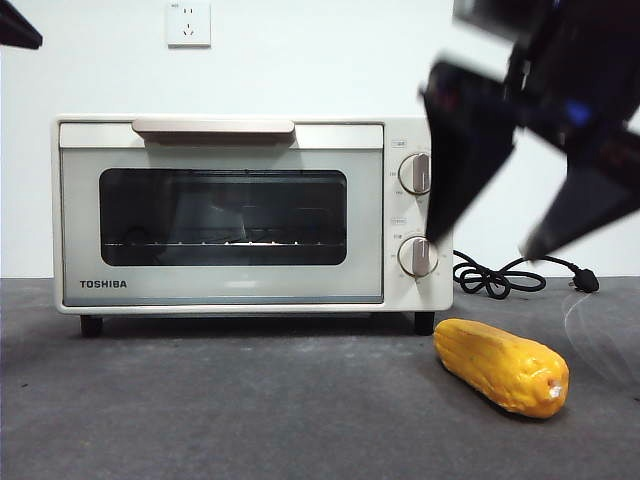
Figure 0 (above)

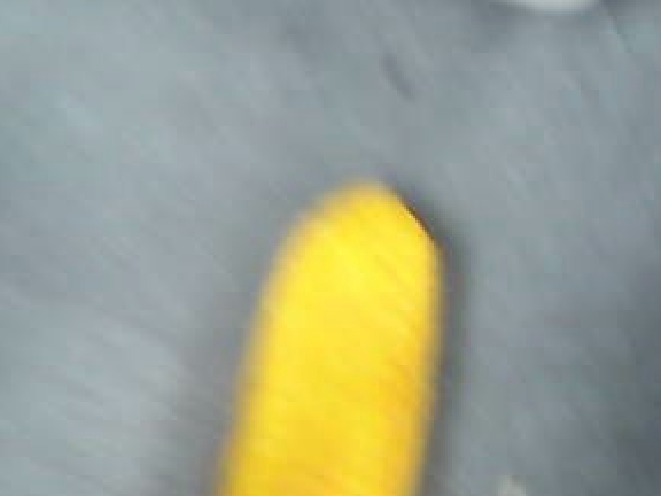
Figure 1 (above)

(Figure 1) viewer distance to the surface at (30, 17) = 25.5 centimeters.
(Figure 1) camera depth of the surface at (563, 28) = 25.6 centimeters.
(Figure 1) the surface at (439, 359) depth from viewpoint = 22.9 centimeters.
